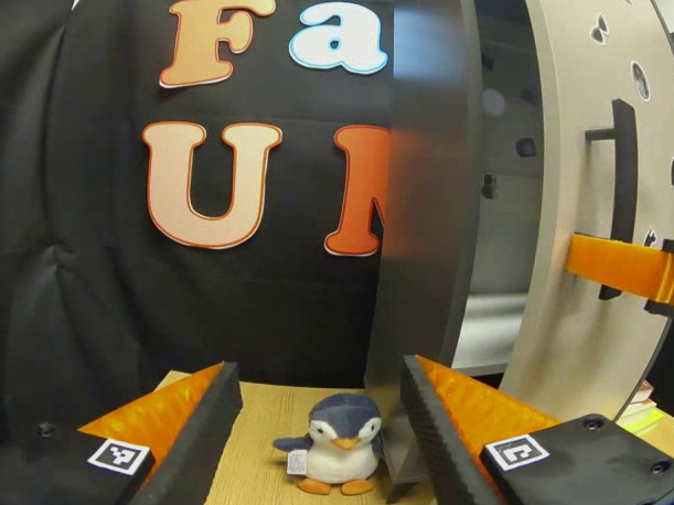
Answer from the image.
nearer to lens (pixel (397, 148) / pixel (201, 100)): pixel (397, 148)
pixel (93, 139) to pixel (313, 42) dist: 607 mm
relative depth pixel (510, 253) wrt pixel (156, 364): -211 mm
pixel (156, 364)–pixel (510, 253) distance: 886 mm
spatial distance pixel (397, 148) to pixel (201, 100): 475 mm
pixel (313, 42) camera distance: 697 mm
